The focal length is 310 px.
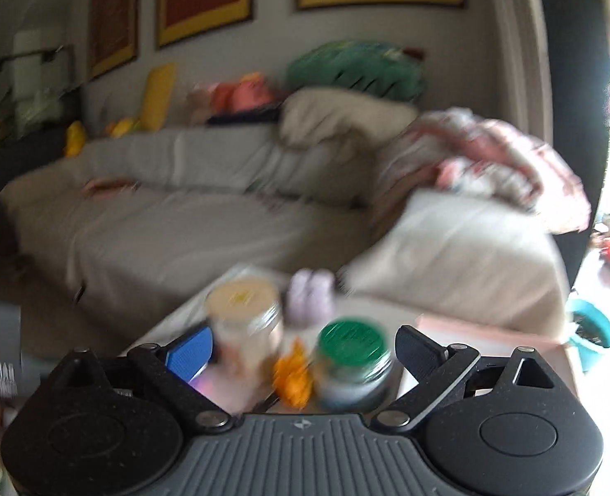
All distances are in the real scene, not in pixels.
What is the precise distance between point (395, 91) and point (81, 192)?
1638mm

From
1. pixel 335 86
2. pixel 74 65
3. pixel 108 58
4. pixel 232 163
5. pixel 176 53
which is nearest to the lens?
pixel 335 86

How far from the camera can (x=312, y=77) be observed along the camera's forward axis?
0.897 metres

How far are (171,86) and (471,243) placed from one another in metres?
1.589

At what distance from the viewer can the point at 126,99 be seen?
157.4 centimetres

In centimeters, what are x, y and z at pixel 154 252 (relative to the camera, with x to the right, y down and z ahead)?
(-39.5, 1.1, 74.4)

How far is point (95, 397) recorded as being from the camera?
2.10 inches

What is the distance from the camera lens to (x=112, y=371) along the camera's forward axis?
0.247 ft

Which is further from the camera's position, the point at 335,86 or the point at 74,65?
the point at 74,65

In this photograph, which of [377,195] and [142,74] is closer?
[377,195]

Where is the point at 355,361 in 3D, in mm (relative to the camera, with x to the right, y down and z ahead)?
(42, 93, 239)

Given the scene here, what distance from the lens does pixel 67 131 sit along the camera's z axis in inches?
62.33

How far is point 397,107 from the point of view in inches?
33.16

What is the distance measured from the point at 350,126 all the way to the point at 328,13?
593 millimetres

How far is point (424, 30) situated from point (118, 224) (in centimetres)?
131.7

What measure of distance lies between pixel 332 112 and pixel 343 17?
51.1 cm

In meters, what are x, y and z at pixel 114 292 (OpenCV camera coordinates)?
(-0.562, 0.128, 0.777)

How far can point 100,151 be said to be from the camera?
1.570 meters

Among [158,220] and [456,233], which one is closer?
[456,233]

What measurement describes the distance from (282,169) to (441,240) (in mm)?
800

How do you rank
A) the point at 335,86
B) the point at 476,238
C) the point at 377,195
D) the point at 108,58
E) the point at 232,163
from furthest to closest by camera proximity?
the point at 108,58, the point at 232,163, the point at 335,86, the point at 377,195, the point at 476,238

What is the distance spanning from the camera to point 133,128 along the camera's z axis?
1540 mm

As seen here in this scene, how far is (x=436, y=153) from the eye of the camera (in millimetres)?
558
